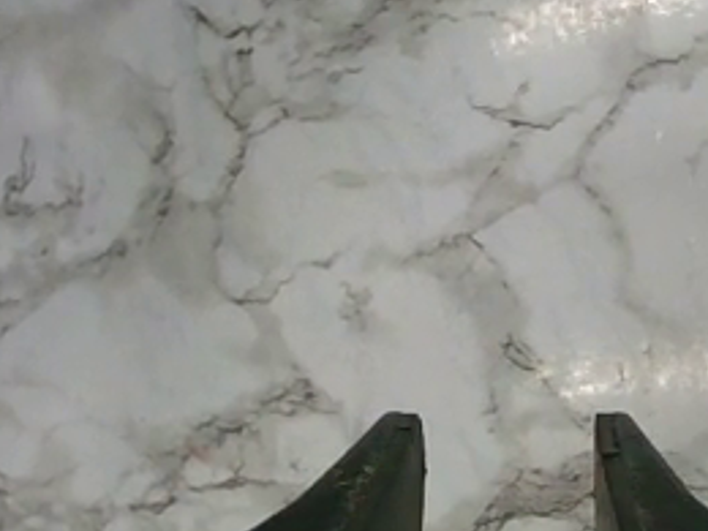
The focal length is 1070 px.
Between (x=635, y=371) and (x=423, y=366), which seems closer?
(x=635, y=371)

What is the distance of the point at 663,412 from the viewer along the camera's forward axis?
28.9 centimetres

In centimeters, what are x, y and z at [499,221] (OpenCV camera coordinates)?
(4.3, -1.3, 30.9)

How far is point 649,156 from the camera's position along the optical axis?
0.902 feet

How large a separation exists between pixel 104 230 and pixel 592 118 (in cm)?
21.0

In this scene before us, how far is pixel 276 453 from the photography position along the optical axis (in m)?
0.392

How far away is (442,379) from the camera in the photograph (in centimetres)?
33.6

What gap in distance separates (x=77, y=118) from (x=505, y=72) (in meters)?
0.185

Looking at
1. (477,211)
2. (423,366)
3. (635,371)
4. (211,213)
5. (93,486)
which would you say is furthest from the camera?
(93,486)

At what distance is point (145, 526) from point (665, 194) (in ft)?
0.892

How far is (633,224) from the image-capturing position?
28.2 cm

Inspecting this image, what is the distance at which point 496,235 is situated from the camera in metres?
0.311

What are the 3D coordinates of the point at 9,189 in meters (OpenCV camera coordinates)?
(-0.133, -0.030, 0.453)

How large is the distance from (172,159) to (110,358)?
9.3cm

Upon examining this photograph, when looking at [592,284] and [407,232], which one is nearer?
[592,284]

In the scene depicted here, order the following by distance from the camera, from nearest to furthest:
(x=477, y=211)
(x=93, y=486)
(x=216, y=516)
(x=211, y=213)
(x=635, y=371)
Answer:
1. (x=635, y=371)
2. (x=477, y=211)
3. (x=211, y=213)
4. (x=216, y=516)
5. (x=93, y=486)

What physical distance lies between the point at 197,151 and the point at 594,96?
0.154 meters

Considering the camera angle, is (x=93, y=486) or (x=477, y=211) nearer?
(x=477, y=211)

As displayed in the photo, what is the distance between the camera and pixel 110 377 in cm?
44.1

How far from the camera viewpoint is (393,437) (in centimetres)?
13.3

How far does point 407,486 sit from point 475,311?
195 millimetres

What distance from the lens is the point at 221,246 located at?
1.263 ft

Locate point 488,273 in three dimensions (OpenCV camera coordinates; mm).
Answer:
(40, 2, 315)
